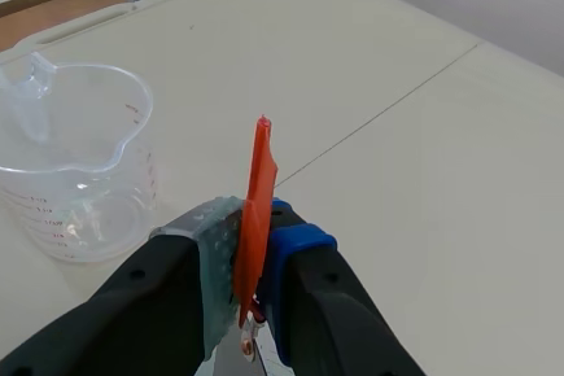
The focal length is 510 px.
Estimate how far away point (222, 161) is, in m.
0.37
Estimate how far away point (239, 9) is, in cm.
51.4
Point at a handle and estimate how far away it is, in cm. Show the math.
Pixel: (78, 25)
Edge pixels: (21, 46), (131, 4)
Apparent size = √((131 - 21)² + (46 - 4)²) = 118 px
Real size ≈ 11.7 cm
Depth = focal length · real size / apparent size = 510 · 11.7 / 118 = 50.6 cm
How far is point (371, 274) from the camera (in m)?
0.32
